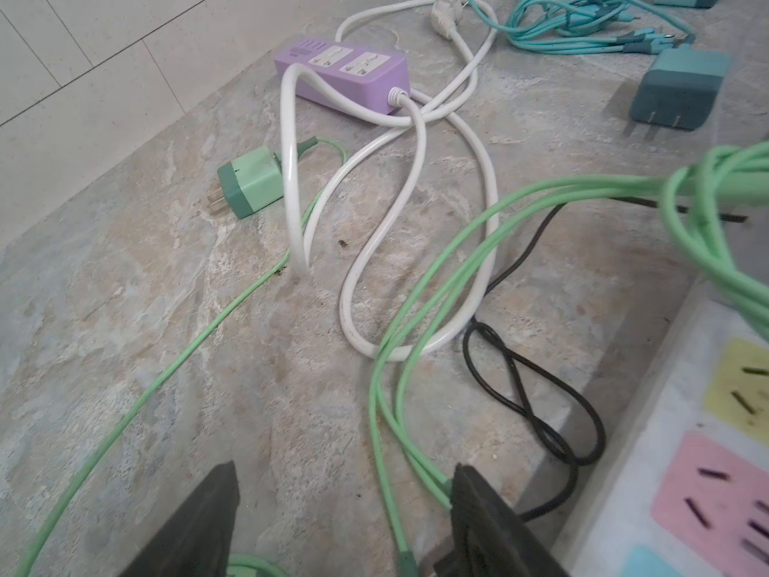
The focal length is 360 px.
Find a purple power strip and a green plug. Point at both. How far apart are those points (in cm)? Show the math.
Purple power strip: at (363, 72), depth ~ 29.9 cm
Green plug: at (248, 189), depth ~ 27.5 cm
Gap across the image ~ 13.1 cm
Depth gap = 29.9 - 27.5 = 2.4 cm
Straight-line distance = sqrt(gap across the image**2 + depth gap**2) = sqrt(13.1**2 + 2.4**2) = 13.3 cm
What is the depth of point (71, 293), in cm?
28.9
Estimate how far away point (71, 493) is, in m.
0.194
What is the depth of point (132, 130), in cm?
42.6
